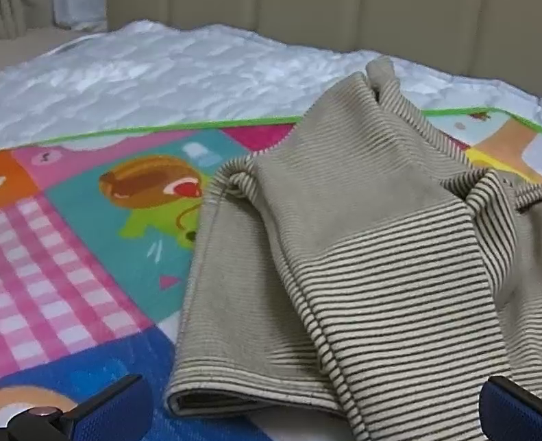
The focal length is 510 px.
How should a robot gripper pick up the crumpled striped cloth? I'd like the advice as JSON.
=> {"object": "striped cloth", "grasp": "pinch a raised fold near the top", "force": "gentle but firm", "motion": "lift slowly so it does not slip or snag"}
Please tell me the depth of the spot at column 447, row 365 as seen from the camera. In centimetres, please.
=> 21.3 cm
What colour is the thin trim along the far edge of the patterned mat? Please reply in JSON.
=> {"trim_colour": "green"}
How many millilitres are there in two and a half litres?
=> There are 2,500 millilitres in two and a half litres.
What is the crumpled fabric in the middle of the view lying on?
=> It is lying on a colourful patterned mat.
